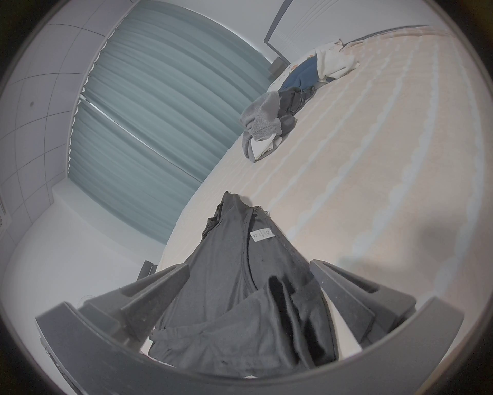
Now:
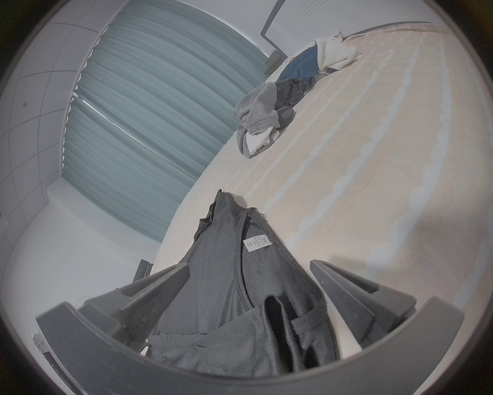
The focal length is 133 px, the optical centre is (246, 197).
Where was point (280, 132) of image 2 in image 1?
[283, 138]
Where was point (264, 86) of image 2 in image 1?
[268, 95]
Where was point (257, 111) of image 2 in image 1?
[261, 119]
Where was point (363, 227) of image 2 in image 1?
[349, 218]
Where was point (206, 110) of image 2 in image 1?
[211, 115]
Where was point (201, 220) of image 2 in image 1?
[209, 219]
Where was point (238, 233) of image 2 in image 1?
[244, 228]
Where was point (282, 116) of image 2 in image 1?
[284, 123]
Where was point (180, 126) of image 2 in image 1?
[186, 130]
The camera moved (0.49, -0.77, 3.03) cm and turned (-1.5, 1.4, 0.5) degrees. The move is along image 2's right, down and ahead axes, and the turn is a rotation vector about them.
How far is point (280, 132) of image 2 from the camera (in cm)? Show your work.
In image 1: (283, 138)
Lens distortion: too large to triangulate
Depth ≈ 33.1 cm
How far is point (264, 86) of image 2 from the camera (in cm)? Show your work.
In image 1: (268, 95)
Lens distortion: too large to triangulate
Depth ≈ 34.0 cm
